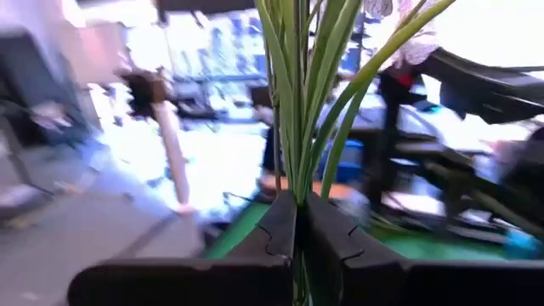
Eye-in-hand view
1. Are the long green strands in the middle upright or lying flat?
Mostly upright
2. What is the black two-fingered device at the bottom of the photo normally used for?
It is used for gripping and holding things.
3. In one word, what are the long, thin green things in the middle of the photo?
Stems
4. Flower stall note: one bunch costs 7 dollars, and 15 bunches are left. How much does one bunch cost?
One bunch costs 7 dollars.
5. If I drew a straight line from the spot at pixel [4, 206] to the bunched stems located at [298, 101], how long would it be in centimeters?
Somewhere around 364.4 cm.
